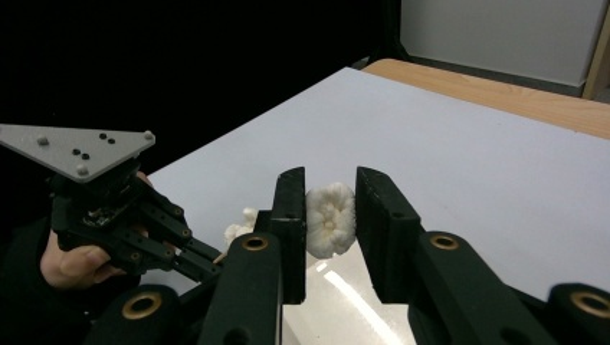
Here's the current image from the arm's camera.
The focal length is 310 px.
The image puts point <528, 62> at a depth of 1.254 meters.
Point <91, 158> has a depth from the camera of 0.199 meters.
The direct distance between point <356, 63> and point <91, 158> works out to 1.409 meters.
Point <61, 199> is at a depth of 0.226 meters.
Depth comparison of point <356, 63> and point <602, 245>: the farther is point <356, 63>.
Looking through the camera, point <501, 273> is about 0.247 meters away.
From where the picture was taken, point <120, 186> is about 0.228 meters away.
